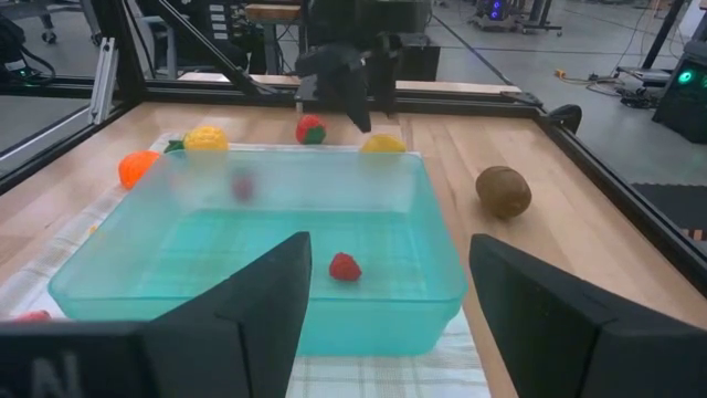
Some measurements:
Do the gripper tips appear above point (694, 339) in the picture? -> Yes.
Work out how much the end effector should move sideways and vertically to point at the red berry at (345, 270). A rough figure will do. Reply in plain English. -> 2 centimeters to the left and 11 centimeters down in the gripper frame.
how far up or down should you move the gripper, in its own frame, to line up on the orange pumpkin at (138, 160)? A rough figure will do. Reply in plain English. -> For the arm to point straight at the orange pumpkin at (138, 160), its up/down shift in the gripper's frame is 4 centimeters down.
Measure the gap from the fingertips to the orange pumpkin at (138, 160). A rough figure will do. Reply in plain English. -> 38 centimeters from the fingertips.
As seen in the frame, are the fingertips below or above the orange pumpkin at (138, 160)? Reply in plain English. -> The fingertips appear below the orange pumpkin at (138, 160) in the frame.
